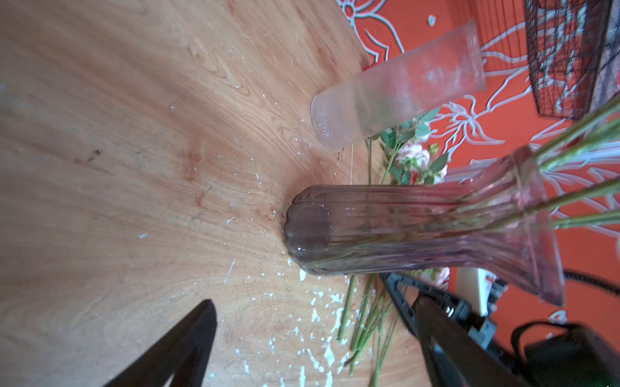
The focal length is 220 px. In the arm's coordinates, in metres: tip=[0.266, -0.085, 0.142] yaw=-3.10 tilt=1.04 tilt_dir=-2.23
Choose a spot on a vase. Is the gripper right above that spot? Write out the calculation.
Vase: pixel (354, 229)
Going straight down, the gripper lands at: (195, 281)
Gap right in the image ≈ 0.101 m
Gap up in the image ≈ 0.041 m
Image right, in the arm's axes = (cos(yaw), sin(yaw)) = (cos(-3.10), sin(-3.10)) = (-0.999, -0.042)
Image up, in the arm's axes = (-sin(yaw), cos(yaw)) = (0.042, -0.999)
Move = gap right * image right + gap up * image up = 0.101 * (-0.999, -0.042) + 0.041 * (0.042, -0.999) = (-0.099, -0.045) m
Goal = tip + move = (0.266, -0.085) + (-0.099, -0.045) = (0.167, -0.130) m
Length of the move = sqrt((-0.099)^2 + (-0.045)^2) = 0.109 m
Lined up (within 0.02 m)? 0.109 >= 0.02, so no
